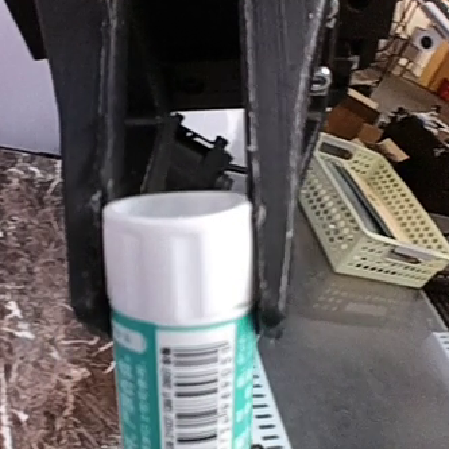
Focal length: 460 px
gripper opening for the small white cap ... 2.0 cm
